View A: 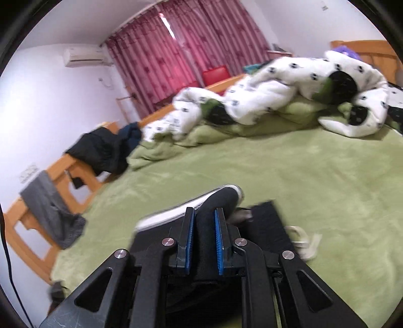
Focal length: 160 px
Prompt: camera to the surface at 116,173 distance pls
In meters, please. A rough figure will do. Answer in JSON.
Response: {"estimate_m": 1.0}

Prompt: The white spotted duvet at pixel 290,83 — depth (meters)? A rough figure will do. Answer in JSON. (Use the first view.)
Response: {"estimate_m": 0.4}

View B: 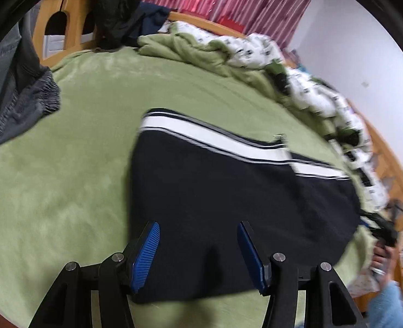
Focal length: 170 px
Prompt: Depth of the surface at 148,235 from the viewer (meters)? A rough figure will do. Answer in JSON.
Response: {"estimate_m": 0.1}

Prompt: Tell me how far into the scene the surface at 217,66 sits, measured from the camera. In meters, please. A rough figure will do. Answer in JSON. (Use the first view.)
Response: {"estimate_m": 1.9}

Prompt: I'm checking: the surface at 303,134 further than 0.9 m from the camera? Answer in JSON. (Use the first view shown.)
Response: {"estimate": false}

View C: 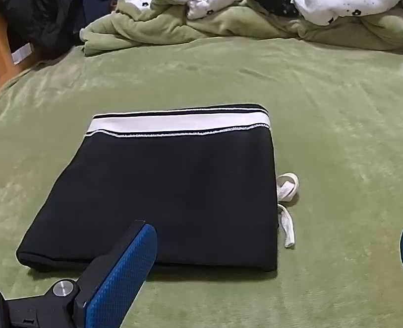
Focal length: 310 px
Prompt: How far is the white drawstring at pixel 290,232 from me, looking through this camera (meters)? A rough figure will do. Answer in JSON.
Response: {"estimate_m": 0.3}

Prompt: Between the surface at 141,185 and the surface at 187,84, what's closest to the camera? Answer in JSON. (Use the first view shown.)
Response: {"estimate": "surface at 141,185"}

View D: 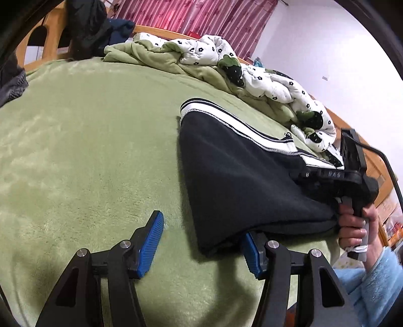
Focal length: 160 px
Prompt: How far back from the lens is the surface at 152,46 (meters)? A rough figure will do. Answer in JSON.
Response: {"estimate_m": 0.5}

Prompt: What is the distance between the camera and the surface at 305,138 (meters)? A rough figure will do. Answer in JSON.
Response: {"estimate_m": 0.7}

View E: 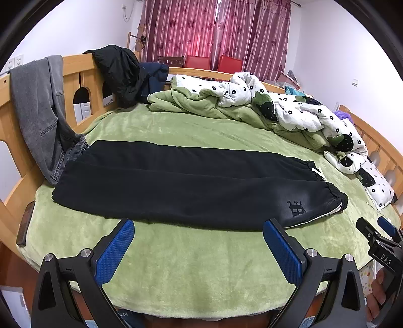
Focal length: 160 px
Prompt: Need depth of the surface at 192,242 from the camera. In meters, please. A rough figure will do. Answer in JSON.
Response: {"estimate_m": 0.3}

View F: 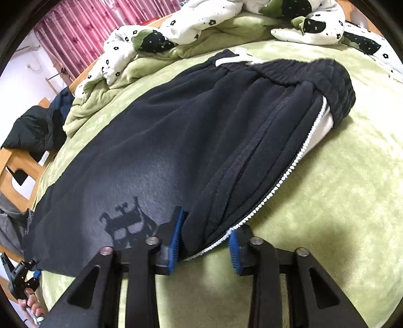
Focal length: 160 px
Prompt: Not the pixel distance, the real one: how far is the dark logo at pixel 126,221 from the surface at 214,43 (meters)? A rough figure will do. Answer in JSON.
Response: {"estimate_m": 0.6}

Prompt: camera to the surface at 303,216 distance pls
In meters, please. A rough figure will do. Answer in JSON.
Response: {"estimate_m": 0.1}

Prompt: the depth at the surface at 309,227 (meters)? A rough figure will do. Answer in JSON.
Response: {"estimate_m": 0.1}

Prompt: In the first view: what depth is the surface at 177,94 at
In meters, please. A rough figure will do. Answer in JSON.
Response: {"estimate_m": 2.2}

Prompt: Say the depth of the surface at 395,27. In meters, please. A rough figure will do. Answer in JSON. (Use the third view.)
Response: {"estimate_m": 0.7}

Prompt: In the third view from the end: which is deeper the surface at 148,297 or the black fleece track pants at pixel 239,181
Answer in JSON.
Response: {"estimate": "black fleece track pants at pixel 239,181"}

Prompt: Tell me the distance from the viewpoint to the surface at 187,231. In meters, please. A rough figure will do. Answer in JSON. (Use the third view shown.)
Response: {"estimate_m": 0.3}

